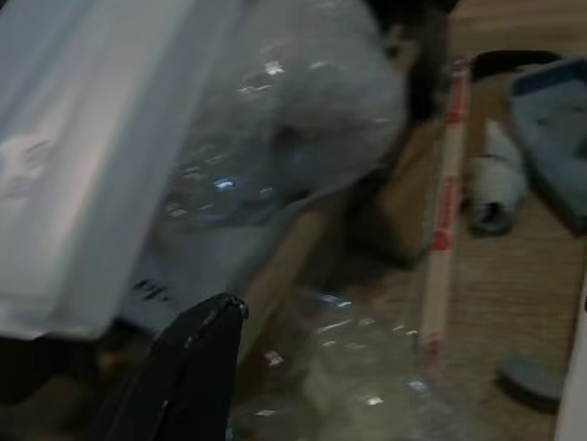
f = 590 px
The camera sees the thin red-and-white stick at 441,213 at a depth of twenty-six centimetres.
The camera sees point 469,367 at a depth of twenty centimetres.
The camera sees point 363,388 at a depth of nineteen centimetres.
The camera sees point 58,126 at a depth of twenty-one centimetres.
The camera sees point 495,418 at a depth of eighteen centimetres.
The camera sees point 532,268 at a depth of twenty-three centimetres.
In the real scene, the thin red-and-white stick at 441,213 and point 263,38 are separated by eleven centimetres, point to point.
